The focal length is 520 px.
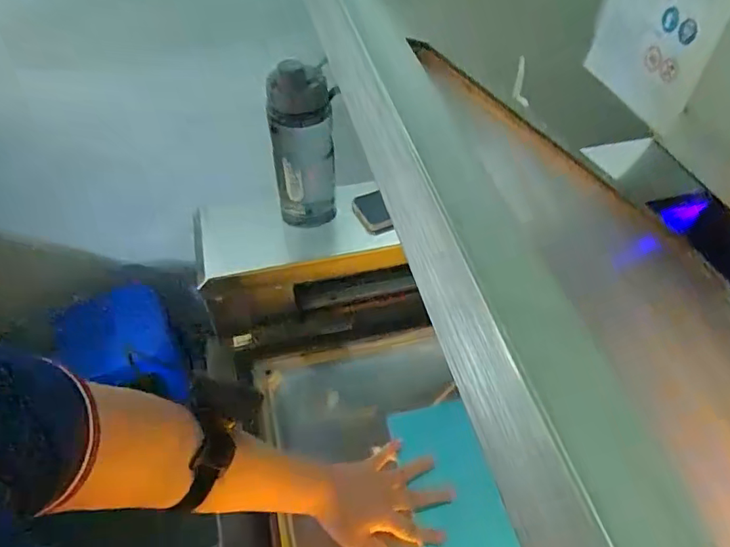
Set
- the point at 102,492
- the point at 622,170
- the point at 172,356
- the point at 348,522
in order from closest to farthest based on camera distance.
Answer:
the point at 102,492 → the point at 348,522 → the point at 172,356 → the point at 622,170

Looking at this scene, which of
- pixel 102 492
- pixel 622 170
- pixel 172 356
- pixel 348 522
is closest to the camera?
pixel 102 492

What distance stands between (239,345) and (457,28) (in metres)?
0.619

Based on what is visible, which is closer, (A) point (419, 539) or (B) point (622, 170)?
(A) point (419, 539)

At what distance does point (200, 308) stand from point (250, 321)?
7.6 cm

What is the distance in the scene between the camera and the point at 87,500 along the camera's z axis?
0.401 metres

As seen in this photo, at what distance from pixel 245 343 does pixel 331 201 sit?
25.5cm

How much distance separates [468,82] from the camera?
539 mm

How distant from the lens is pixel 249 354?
80.1cm

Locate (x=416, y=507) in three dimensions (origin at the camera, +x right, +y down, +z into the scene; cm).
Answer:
(6.4, 29.3, 65.5)

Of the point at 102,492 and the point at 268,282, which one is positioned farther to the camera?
the point at 268,282

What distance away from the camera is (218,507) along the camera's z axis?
491 millimetres

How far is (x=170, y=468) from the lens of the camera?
425 mm

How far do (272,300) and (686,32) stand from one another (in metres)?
0.639

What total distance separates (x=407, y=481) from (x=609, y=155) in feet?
2.271

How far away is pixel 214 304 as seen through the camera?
77.5 centimetres

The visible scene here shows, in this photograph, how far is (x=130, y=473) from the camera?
1.350ft

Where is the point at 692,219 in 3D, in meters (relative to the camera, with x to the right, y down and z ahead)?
(0.579, -0.096, 0.917)

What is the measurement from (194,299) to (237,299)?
0.060 m

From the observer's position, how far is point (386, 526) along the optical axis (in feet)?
1.970

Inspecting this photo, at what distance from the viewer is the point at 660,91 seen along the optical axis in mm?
674

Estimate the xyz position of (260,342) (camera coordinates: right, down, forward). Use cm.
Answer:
(-16.3, 10.7, 81.7)

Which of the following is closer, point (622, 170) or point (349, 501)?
point (349, 501)
